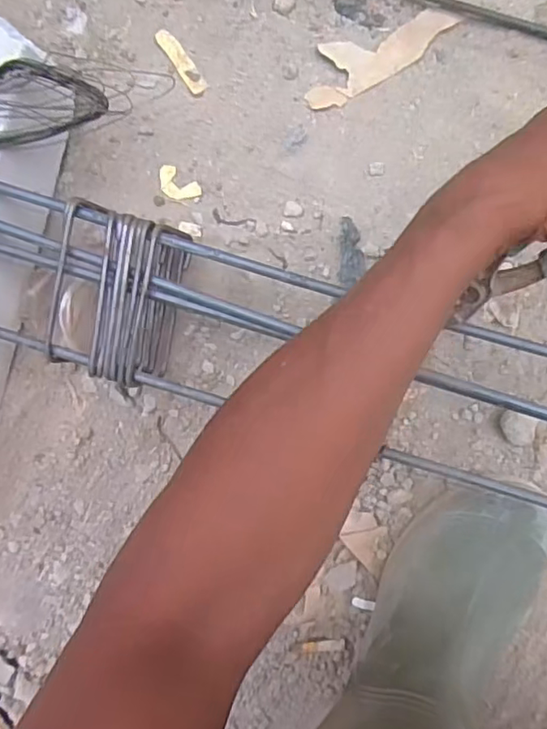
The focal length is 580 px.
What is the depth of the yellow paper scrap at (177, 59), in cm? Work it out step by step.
Edges: (160, 29), (202, 94)
Physical size: about 6.5 cm
Apparent size = sqrt((202 - 160)^2 + (94 - 29)^2) = 77 px
Depth = focal length * physical size / apparent size = 580 * 6.5 / 77 = 49.0 cm
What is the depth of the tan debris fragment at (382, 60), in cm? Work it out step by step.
Edges: (307, 106), (459, 18)
Physical size: about 14.2 cm
Apparent size = sqrt((459 - 307)^2 + (106 - 18)^2) = 176 px
Depth = focal length * physical size / apparent size = 580 * 14.2 / 176 = 46.8 cm
